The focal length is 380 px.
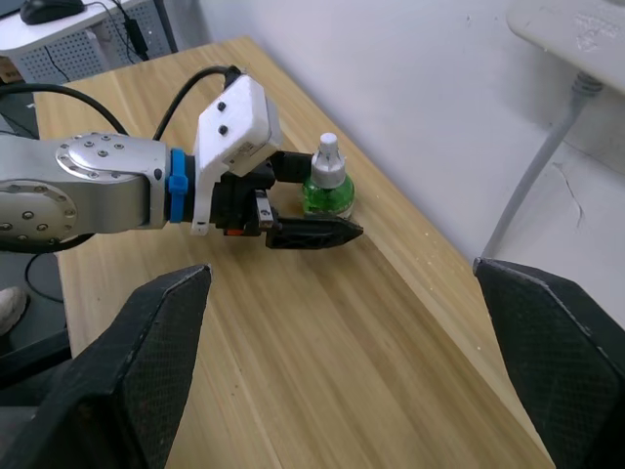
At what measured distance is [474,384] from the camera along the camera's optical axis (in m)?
0.271

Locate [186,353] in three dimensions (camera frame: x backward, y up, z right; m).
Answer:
(-0.085, -0.025, -0.028)

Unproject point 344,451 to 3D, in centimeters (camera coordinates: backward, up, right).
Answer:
(-25.0, -14.0, 2.1)

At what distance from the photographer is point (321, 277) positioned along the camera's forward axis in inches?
13.04

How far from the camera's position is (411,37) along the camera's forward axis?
0.316 metres

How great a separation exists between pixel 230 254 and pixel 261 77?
0.317m

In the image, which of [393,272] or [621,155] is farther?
[393,272]

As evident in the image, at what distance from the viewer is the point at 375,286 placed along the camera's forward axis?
1.063ft

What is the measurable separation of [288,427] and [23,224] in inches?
8.17

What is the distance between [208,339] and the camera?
0.303 meters

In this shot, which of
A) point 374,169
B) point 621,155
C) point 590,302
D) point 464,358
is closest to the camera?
point 590,302

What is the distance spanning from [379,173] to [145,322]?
1.189 ft

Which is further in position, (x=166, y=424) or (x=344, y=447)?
(x=344, y=447)

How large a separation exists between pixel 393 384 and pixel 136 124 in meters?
0.437

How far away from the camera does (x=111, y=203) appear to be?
0.234 metres

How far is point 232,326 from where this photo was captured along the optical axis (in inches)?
12.11

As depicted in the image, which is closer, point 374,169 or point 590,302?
point 590,302

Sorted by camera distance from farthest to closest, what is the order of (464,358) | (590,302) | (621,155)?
(464,358), (621,155), (590,302)

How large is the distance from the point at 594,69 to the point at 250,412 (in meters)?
0.273

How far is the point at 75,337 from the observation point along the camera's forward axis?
0.304 m

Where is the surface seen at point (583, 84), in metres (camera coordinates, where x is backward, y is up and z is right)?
(-0.178, 0.073, 0.129)

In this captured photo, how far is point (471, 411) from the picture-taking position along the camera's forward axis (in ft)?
0.854

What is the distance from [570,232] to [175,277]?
257 millimetres
